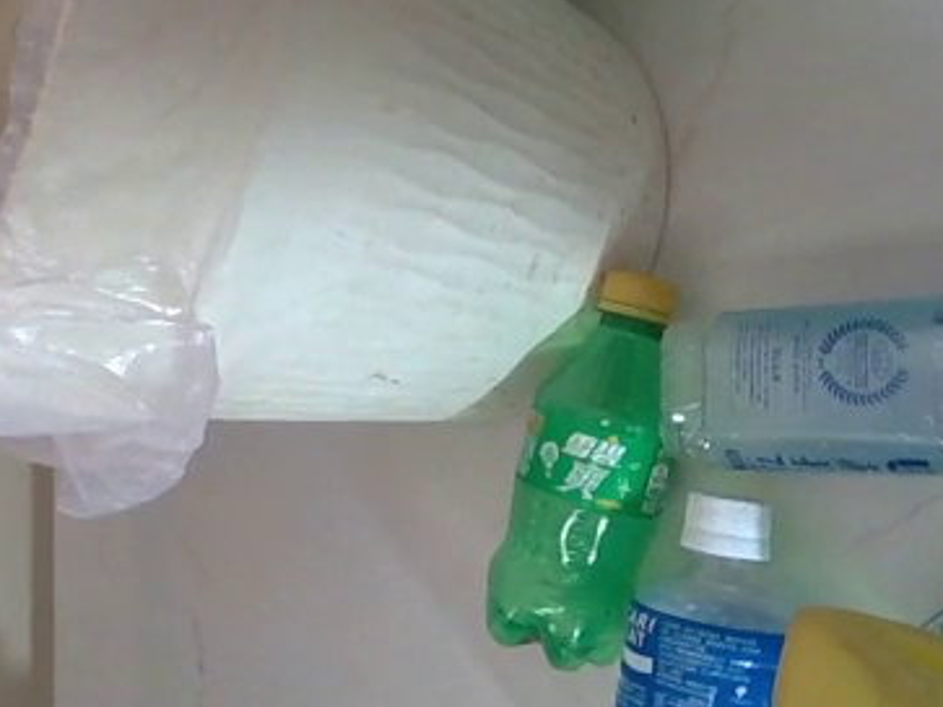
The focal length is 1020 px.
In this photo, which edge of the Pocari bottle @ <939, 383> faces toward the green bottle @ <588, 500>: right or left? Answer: left
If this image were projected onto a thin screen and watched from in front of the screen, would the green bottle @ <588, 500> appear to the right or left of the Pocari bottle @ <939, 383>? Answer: left
